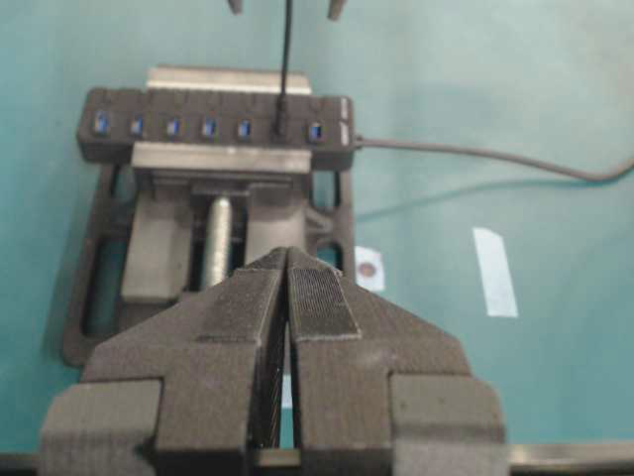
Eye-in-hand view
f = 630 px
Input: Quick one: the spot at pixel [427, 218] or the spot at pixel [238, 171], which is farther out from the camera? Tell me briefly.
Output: The more distant is the spot at pixel [427, 218].
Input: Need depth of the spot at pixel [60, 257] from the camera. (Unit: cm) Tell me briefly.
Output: Looks like 35.7 centimetres.
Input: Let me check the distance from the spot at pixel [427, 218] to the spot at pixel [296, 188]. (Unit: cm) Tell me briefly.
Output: Looks like 9.4 centimetres.
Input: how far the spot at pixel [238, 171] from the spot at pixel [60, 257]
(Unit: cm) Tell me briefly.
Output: Looks like 11.9 centimetres.
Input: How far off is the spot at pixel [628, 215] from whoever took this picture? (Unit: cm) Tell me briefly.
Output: About 39.8 centimetres from the camera.
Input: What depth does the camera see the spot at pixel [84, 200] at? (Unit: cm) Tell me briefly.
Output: 38.0 centimetres.
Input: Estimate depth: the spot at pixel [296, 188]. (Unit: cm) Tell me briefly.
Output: I'd say 33.8 centimetres.
